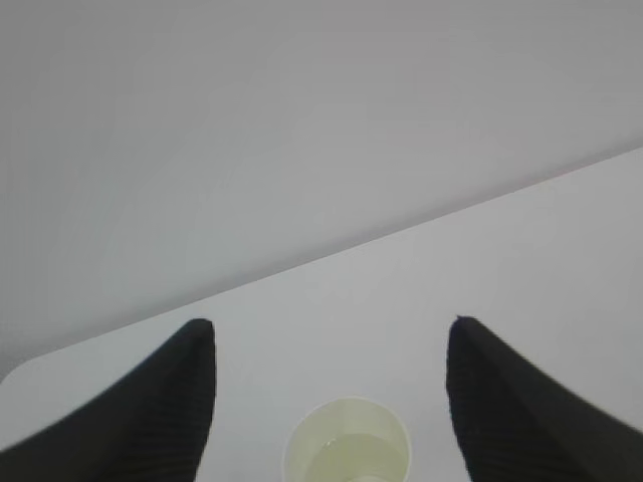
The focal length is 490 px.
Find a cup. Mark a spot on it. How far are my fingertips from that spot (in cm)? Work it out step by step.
Where the fingertips would meet: at (331, 354), depth ≈ 12.0 cm
Cup: at (352, 439), depth ≈ 31.0 cm
Forward = object depth - fingertip depth = 31.0 - 12.0 = 19.0 cm
Right of the fingertips ≈ 1.7 cm
Down from the fingertips ≈ 10.2 cm
Total distance = √(forward² + right² + down²) = √(19.0² + 1.7² + 10.2²) = 21.6 cm
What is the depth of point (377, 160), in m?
0.555
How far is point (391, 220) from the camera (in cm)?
61.4
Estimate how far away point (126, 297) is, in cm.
56.6
